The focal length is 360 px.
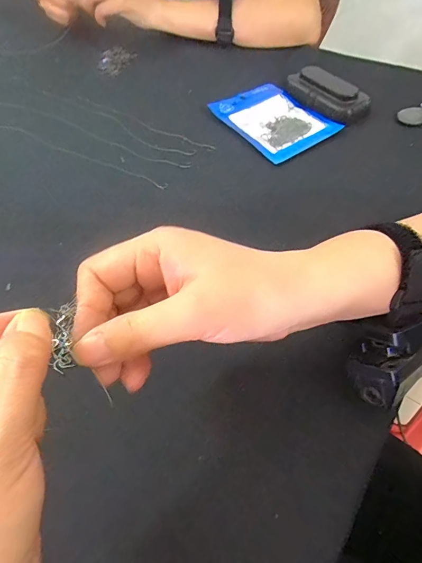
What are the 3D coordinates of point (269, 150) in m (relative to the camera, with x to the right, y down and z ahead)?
(0.066, -0.145, 0.405)

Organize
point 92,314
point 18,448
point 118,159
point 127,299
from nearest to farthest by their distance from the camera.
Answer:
1. point 18,448
2. point 92,314
3. point 127,299
4. point 118,159

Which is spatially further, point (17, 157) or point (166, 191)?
point (17, 157)

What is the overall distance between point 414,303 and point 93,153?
1.193 feet

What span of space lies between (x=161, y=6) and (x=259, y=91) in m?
0.22

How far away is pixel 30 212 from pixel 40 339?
0.26 m

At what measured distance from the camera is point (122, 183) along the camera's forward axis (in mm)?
387

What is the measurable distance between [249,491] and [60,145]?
1.345 feet

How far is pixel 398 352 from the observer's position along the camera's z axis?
0.692 feet

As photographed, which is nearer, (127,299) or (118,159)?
(127,299)

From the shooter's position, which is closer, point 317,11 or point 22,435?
point 22,435

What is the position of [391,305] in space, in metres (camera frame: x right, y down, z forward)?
(0.106, 0.014, 0.214)

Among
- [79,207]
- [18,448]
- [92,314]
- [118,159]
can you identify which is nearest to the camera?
[18,448]

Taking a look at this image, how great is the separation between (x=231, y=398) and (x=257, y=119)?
0.32 meters

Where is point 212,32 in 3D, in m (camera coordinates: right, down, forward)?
(0.003, -0.372, 0.545)

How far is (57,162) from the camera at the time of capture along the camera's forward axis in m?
0.41

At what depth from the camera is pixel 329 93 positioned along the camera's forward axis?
16.93 inches

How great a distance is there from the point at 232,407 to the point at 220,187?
0.21 meters

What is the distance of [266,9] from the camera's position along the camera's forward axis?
0.55 metres

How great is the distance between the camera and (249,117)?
0.44 metres

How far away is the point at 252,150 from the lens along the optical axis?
1.326ft

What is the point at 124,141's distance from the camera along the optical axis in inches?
16.91

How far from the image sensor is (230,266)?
18.2 centimetres
